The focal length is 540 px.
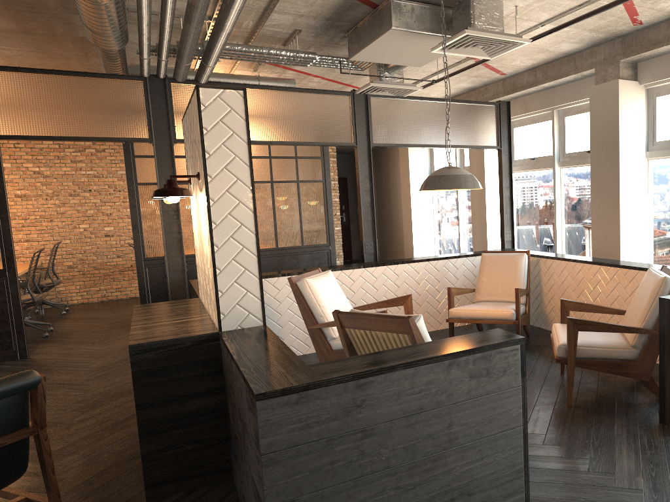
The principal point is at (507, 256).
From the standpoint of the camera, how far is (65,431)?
3724 mm

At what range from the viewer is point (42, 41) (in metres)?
5.15

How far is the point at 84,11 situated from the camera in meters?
3.54

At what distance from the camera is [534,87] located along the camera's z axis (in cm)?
709

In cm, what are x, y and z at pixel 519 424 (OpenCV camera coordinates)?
(6, 80, 260)

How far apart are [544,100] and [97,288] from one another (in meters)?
7.80

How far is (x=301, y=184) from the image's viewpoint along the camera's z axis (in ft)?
22.9

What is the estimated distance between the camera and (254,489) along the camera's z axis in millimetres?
2196

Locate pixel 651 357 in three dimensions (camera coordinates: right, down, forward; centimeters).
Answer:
(102, 71, 384)

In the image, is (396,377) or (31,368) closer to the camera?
(396,377)

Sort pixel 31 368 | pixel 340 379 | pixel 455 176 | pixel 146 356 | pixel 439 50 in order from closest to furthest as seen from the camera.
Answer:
pixel 340 379 < pixel 146 356 < pixel 455 176 < pixel 439 50 < pixel 31 368

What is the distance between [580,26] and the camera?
17.3 ft

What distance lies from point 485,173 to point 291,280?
427 centimetres

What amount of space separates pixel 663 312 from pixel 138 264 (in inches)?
226

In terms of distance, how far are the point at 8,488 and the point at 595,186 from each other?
5279mm

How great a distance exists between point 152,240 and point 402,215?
19.5 ft

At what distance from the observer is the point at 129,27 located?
15.8 ft

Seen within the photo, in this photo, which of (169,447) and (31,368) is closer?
(169,447)

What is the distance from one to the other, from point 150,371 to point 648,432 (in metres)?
2.81

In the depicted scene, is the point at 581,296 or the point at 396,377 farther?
the point at 581,296

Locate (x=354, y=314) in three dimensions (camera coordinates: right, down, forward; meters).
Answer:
(-0.82, 0.31, 2.92)

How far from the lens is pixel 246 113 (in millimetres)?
2903

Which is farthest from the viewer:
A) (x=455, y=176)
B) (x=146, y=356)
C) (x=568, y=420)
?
(x=455, y=176)
